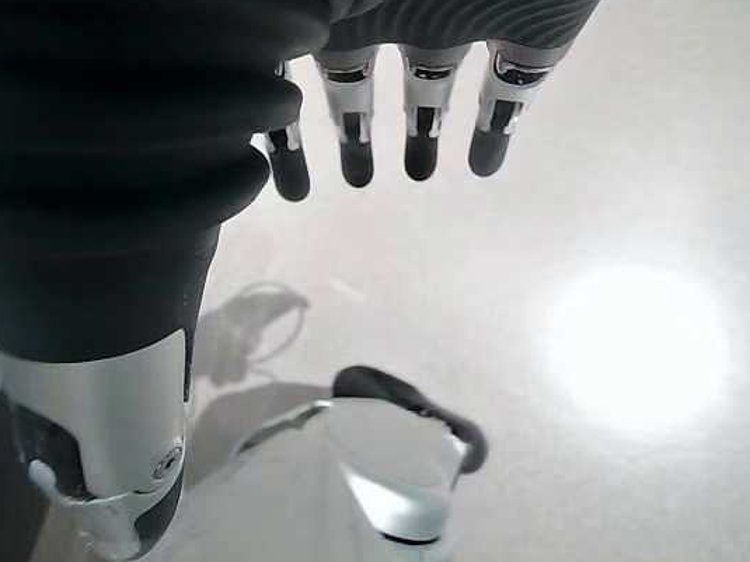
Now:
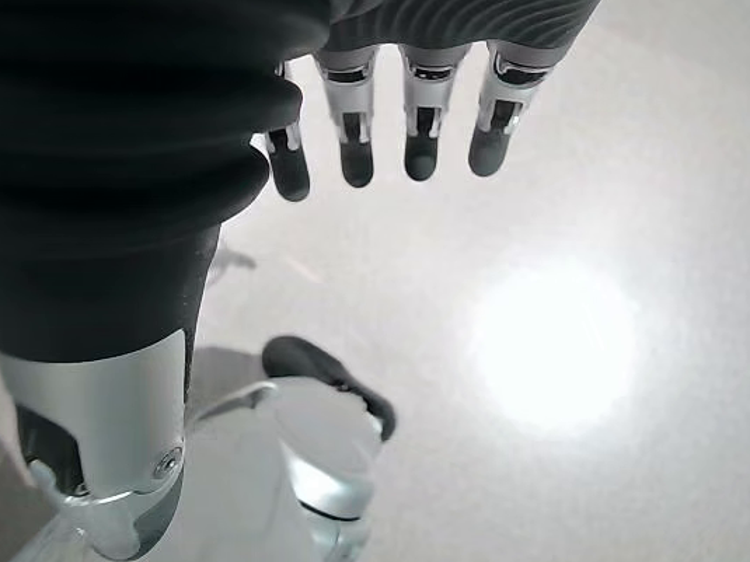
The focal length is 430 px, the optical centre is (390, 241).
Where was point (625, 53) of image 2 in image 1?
[668, 3]
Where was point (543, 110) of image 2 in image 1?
[587, 81]
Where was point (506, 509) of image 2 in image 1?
[632, 531]
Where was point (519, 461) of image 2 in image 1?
[637, 474]
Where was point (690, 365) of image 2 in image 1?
out of view
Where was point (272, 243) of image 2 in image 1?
[325, 272]
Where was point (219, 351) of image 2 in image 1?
[286, 386]
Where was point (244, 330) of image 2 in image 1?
[311, 364]
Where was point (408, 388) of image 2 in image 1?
[494, 406]
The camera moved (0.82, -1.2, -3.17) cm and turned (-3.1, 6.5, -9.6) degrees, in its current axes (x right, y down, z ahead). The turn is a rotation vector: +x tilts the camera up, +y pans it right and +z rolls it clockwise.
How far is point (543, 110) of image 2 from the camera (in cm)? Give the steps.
Match in image 1: (587, 81)
Lens distortion: small
Without the rotation = (587, 81) rotated by (3.1, -6.5, 9.6) degrees = (559, 93)
Disparity in y = 93 - 110 = -17 px
Pixels from centre = 93 - 241 = -148 px
Depth = (focal length * move down - pixels from centre * move ahead) / disparity = (430 * (-1.2) - (-148) * (-3.17)) / (-17) = (-516 - 469.16) / (-17) = -985.16 / (-17) = 58.0 cm
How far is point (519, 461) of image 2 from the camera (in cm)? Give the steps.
Match in image 1: (637, 474)
Lens distortion: small
Without the rotation = (637, 474) rotated by (3.1, -6.5, 9.6) degrees = (534, 465)
Disparity in x = 534 - 519 = 15 px
Pixels from centre = 534 - 390 = 144 px
Depth = (focal length * move right - pixels from centre * move ahead) / disparity = (430 * 0.82 - 144 * (-3.17)) / 15 = (352.6 - (-456.48)) / 15 = 809.08 / 15 = 53.9 cm
